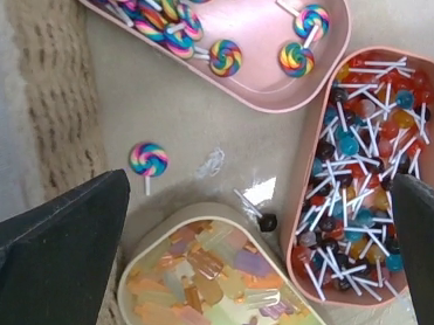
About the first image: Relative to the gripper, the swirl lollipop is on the left.
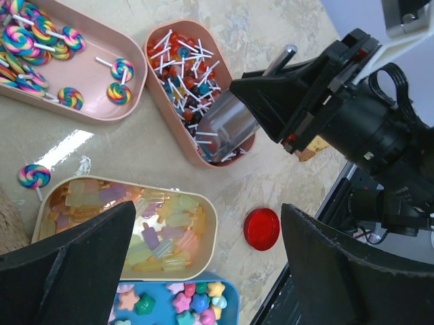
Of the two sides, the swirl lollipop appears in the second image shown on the left.
